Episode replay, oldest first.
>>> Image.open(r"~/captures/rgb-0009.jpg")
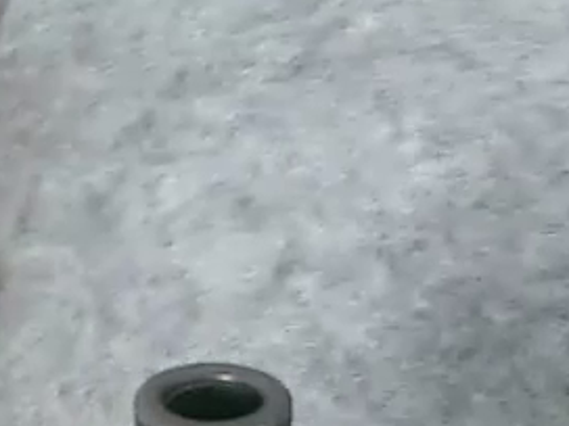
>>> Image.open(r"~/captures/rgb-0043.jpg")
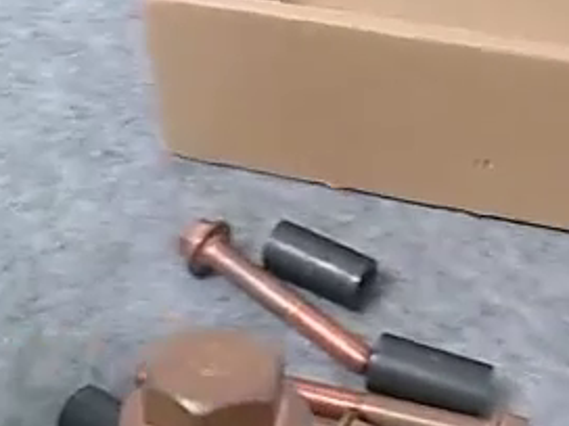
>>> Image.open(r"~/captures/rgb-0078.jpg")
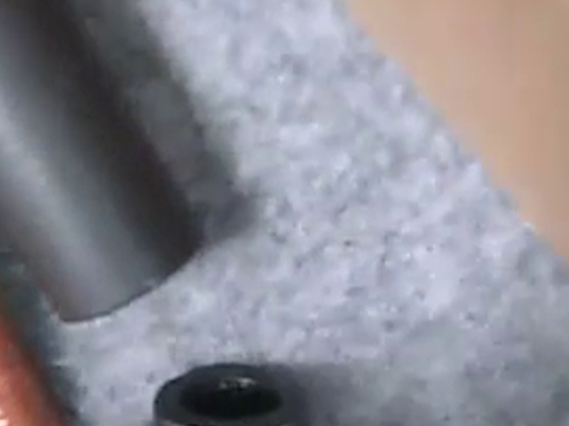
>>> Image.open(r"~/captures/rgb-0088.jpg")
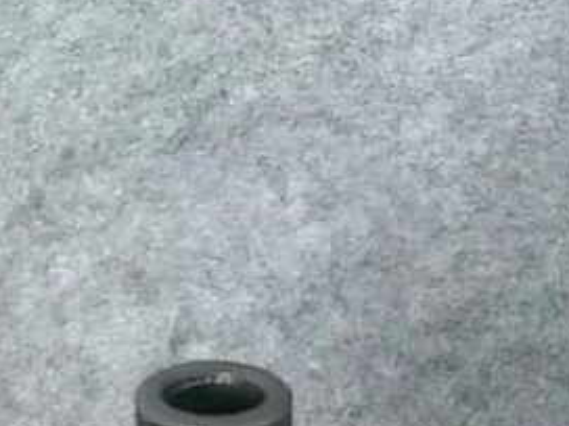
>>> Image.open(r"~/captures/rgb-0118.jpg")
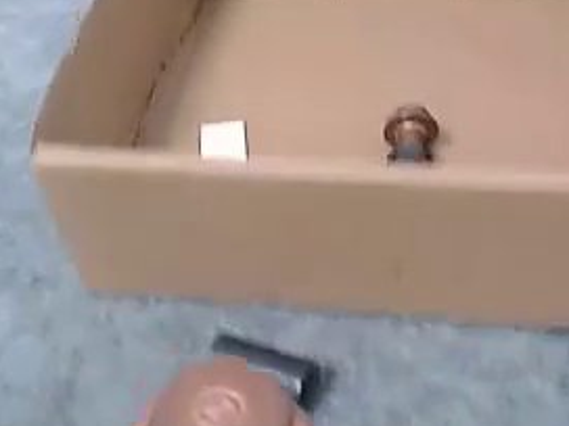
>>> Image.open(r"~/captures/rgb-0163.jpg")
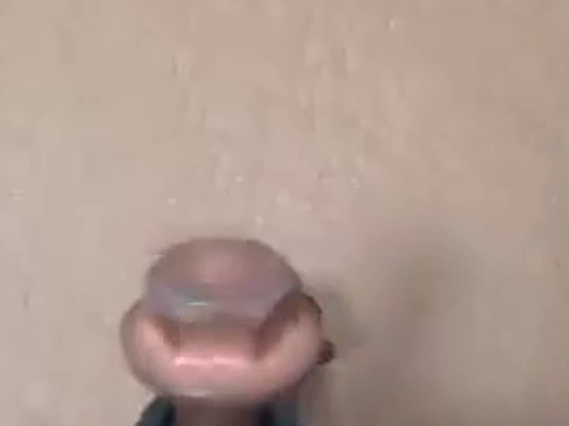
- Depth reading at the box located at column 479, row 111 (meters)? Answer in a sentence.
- From where the picture was taken, the box located at column 479, row 111 is about 0.204 m away.
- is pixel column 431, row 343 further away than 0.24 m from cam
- no
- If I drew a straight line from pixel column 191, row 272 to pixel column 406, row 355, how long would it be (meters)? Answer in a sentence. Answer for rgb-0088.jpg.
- The segment joining pixel column 191, row 272 and pixel column 406, row 355 has a length of 0.066 m.
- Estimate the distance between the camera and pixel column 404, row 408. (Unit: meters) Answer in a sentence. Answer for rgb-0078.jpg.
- The scene depth at pixel column 404, row 408 is 0.124 m.
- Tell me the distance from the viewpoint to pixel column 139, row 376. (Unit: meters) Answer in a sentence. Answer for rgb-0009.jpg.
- Along the camera's viewing axis, pixel column 139, row 376 is 0.255 m out.
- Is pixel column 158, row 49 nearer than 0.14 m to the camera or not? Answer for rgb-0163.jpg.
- no
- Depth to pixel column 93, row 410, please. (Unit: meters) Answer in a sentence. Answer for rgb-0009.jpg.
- The distance between the camera and pixel column 93, row 410 comes out to 0.253 m.
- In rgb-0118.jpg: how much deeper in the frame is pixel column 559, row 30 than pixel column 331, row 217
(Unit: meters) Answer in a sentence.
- How much farther pixel column 559, row 30 is than pixel column 331, row 217 from the camera: 0.121 m.
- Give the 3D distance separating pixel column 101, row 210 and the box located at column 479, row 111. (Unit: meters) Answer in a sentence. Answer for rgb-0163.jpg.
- The 3D distance between pixel column 101, row 210 and the box located at column 479, row 111 comes to 0.081 m.
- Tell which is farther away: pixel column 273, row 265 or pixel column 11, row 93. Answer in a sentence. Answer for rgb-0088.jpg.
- Comparing pixel column 273, row 265 with pixel column 11, row 93, the object at greater depth is pixel column 11, row 93.
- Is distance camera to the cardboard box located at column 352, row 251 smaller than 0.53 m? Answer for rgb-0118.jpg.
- yes
